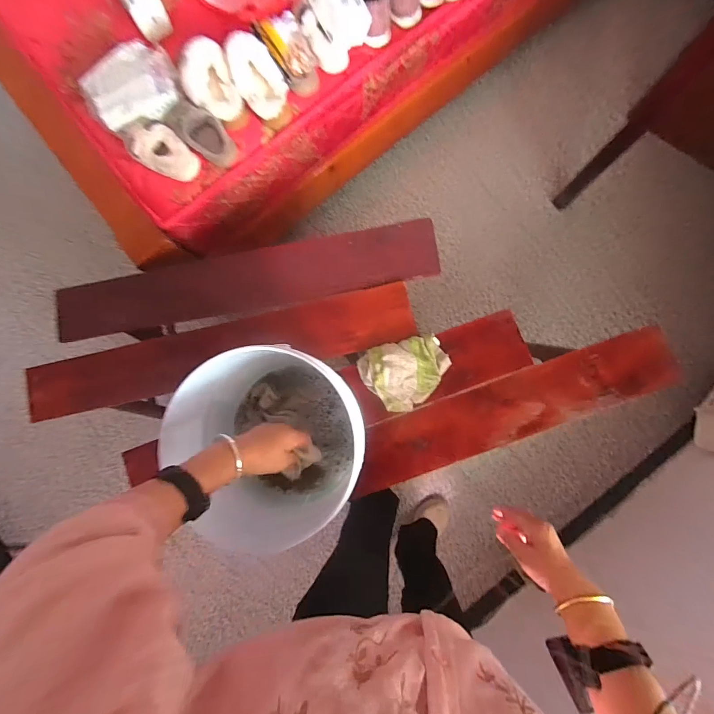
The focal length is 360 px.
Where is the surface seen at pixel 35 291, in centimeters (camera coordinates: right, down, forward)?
(-142.2, -28.9, 157.7)

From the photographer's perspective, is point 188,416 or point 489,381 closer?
point 188,416

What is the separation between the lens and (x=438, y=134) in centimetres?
145.0

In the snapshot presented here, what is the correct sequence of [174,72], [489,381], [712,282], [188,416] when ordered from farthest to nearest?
[712,282]
[174,72]
[489,381]
[188,416]

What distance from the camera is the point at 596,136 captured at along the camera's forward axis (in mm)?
1402

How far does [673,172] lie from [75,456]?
8.313 ft

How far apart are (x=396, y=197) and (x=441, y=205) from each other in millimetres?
186

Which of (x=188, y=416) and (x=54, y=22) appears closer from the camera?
(x=188, y=416)

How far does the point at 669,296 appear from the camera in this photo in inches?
51.96

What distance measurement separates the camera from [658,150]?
4.138ft

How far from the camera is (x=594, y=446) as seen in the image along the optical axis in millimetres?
1300

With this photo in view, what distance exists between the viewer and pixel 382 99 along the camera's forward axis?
111.6cm

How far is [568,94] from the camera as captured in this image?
142.2 cm

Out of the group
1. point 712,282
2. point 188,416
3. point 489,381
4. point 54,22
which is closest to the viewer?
point 188,416

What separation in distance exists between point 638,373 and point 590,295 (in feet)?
2.02

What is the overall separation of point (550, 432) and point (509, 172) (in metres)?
1.03

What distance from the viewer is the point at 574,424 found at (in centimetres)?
130.8

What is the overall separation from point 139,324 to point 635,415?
1.68m

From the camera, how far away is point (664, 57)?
163.0cm

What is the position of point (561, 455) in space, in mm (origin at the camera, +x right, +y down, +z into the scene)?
(751, 360, 1305)

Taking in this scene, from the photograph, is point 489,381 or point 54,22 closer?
point 489,381

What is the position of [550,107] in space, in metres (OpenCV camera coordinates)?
(0.781, -1.007, 1.433)

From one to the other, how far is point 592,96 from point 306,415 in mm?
1706
